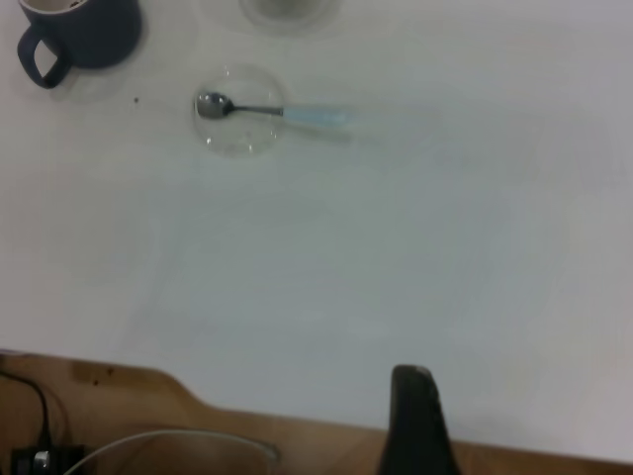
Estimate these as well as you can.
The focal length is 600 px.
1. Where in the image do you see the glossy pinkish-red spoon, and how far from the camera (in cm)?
The camera can't see the glossy pinkish-red spoon from here.
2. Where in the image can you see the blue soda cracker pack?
I can't find the blue soda cracker pack in this picture.
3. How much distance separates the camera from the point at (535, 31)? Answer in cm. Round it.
55 cm
